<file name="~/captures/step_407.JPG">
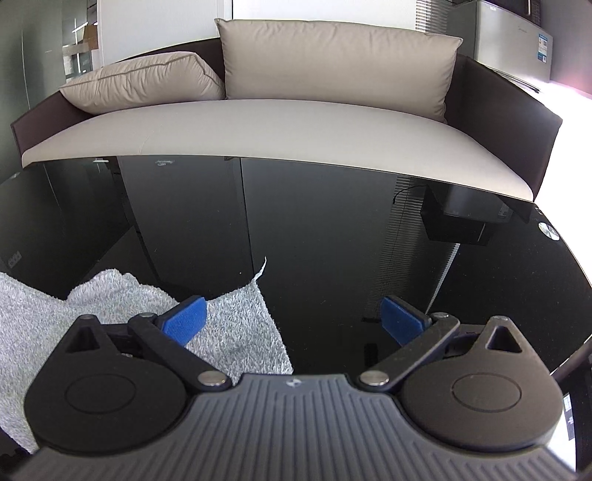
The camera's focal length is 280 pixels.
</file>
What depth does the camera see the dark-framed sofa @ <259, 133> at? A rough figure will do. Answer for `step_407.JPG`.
59cm
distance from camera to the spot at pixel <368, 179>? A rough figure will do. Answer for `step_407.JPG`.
34cm
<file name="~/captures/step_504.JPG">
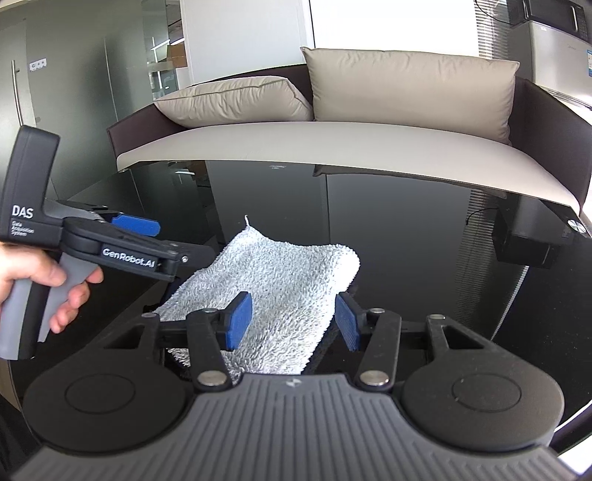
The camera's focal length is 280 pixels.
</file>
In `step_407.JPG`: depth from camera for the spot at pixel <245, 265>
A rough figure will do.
21cm
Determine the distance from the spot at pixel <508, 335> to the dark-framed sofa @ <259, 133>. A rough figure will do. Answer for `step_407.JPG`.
61cm
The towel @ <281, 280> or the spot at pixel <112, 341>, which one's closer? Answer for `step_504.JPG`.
The spot at pixel <112, 341>
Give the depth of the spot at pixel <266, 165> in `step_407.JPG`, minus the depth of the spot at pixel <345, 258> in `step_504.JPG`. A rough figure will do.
14cm
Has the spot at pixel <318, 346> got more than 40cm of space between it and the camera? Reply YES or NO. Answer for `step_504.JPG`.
NO
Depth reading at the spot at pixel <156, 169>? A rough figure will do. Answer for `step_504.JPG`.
72cm
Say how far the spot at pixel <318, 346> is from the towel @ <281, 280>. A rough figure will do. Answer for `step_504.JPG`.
6cm
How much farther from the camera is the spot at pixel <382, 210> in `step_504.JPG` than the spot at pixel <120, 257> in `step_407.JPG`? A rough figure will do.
13cm
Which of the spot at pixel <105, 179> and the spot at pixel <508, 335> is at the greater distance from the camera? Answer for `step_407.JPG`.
The spot at pixel <105, 179>
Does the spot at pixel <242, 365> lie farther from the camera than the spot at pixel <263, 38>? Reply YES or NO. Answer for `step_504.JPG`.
NO
